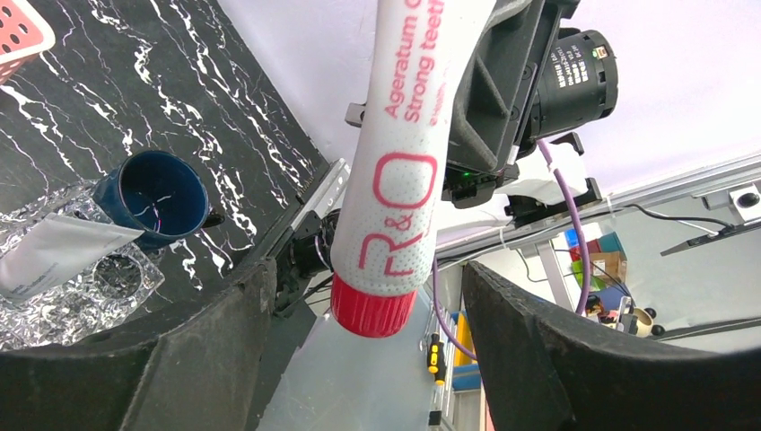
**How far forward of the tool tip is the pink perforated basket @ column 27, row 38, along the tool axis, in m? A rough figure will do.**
0.24 meters

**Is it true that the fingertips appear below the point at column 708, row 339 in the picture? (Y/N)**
N

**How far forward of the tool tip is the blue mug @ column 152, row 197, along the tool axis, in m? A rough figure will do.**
0.21 meters

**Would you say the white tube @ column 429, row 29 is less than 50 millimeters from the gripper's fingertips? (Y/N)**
N

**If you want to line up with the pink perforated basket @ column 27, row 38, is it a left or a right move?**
left

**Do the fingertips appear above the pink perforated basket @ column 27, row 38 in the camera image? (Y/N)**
N

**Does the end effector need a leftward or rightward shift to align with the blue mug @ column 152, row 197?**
left

